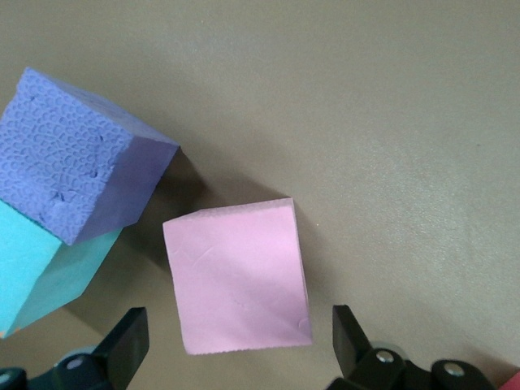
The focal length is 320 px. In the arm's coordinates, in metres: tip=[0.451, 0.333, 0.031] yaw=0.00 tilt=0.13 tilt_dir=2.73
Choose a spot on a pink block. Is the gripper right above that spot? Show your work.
Pink block: at (237, 271)
Where the gripper would land: (241, 310)
Error right in the image ≈ 0.004 m
Error up in the image ≈ 0.032 m
Image right, in the arm's axes = (cos(yaw), sin(yaw)) = (cos(0.00), sin(0.00)) = (1.000, 0.000)
Image up, in the arm's axes = (-sin(yaw), cos(yaw)) = (0.000, 1.000)
Move = error right × image right + error up × image up = 0.004 × (1.000, 0.000) + 0.032 × (0.000, 1.000) = (0.004, 0.032) m
Goal = tip + move = (0.451, 0.333) + (0.004, 0.032) = (0.455, 0.365) m
Distance to move = √(0.004² + 0.032²) = 0.032 m
Lined up (within 0.02 m)? 0.032 ≥ 0.02, so no
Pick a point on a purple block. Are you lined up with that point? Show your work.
Purple block: at (84, 166)
Where the gripper would land: (241, 310)
Error right in the image ≈ -0.061 m
Error up in the image ≈ 0.076 m
Image right, in the arm's axes = (cos(yaw), sin(yaw)) = (cos(0.00), sin(0.00)) = (1.000, 0.000)
Image up, in the arm's axes = (-sin(yaw), cos(yaw)) = (0.000, 1.000)
Move = error right × image right + error up × image up = -0.061 × (1.000, 0.000) + 0.076 × (0.000, 1.000) = (-0.061, 0.076) m
Goal = tip + move = (0.451, 0.333) + (-0.061, 0.076) = (0.390, 0.409) m
Distance to move = √((-0.061)² + 0.076²) = 0.097 m
Lined up (within 0.02 m)? 0.097 ≥ 0.02, so no
